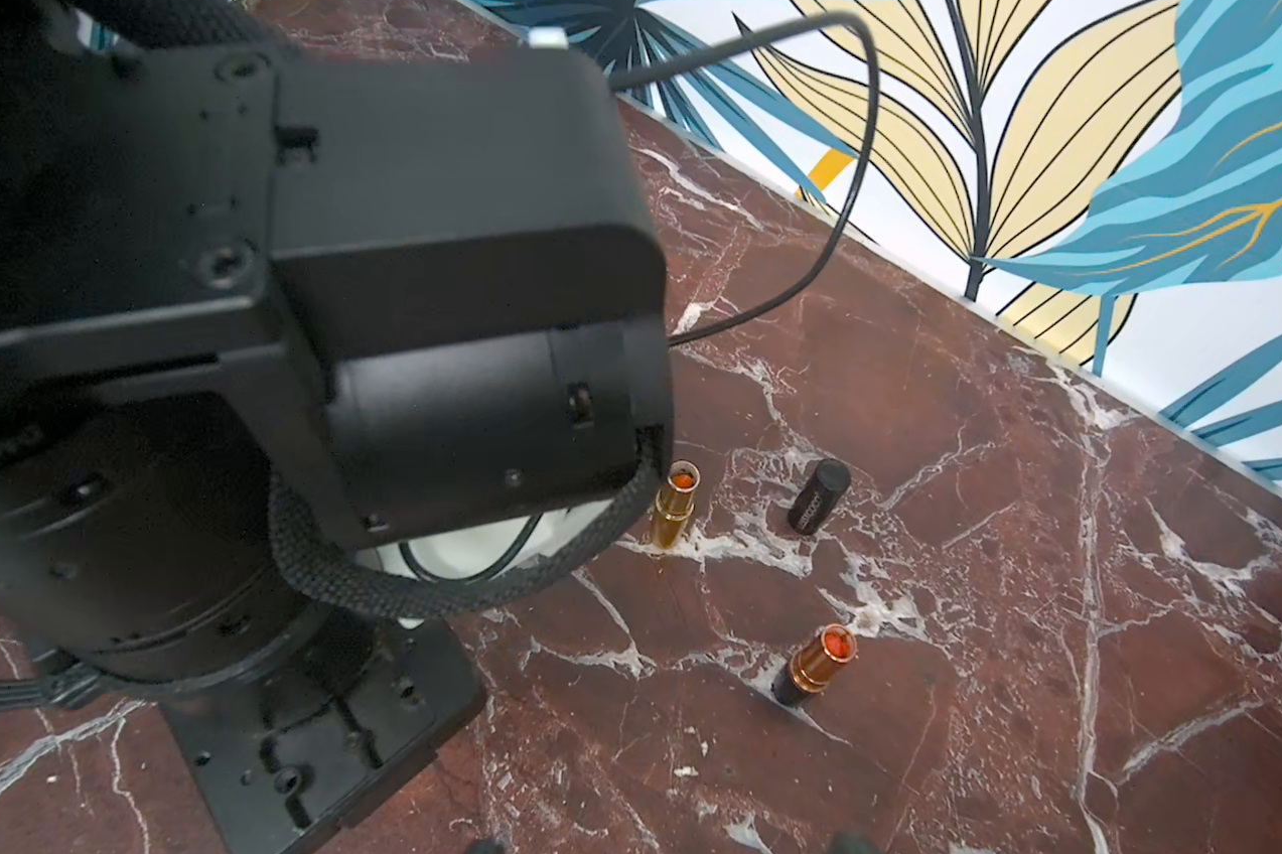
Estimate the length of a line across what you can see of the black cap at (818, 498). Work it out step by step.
Actual span ≈ 4.8 cm
Edges: (799, 534), (839, 460)
Span in pixels = √((839 - 799)² + (534 - 460)²) = 84 px
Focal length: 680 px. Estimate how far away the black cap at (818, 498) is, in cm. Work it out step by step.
Depth = focal length · actual span / span in pixels = 680 · 4.8 / 84 = 38.9 cm
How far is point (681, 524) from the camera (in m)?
0.353
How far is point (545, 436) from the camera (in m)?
0.106
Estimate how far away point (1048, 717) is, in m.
0.367
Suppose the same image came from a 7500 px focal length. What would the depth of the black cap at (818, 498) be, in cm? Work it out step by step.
Depth = focal length · actual span / span in pixels = 7500 · 4.8 / 84 = 428.6 cm
